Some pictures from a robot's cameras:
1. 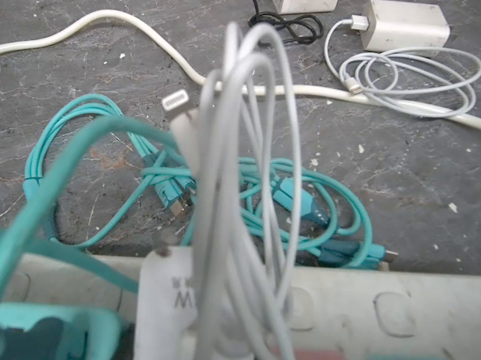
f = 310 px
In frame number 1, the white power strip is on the right.
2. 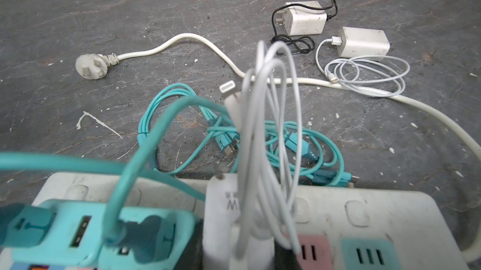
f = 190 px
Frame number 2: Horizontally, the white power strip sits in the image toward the right.
